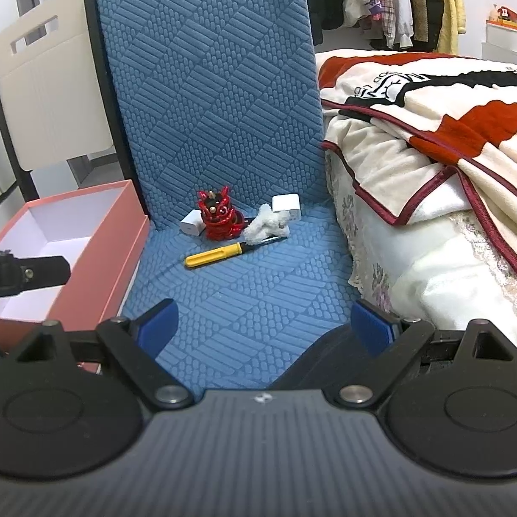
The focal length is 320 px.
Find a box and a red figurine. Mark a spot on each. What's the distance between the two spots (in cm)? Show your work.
Box: at (98, 232), depth ≈ 42.2 cm
Red figurine: at (223, 221), depth ≈ 51.5 cm
Difference across the image ≈ 17.8 cm
Depth difference = 51.5 - 42.2 = 9.3 cm
Total distance = √(difference across the image² + depth difference²) = √(17.8² + 9.3²) = 20.1 cm
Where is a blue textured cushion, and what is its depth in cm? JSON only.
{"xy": [211, 51], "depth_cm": 45.9}
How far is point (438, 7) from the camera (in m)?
1.039
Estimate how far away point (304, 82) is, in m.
0.483
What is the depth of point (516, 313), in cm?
16.9
